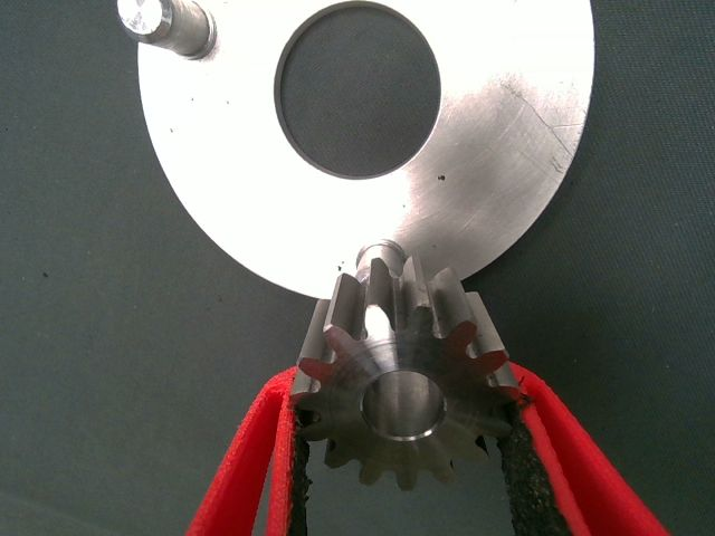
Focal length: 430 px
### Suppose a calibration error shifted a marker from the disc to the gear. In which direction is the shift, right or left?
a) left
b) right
a)

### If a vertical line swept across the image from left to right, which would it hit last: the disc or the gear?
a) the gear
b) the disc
b)

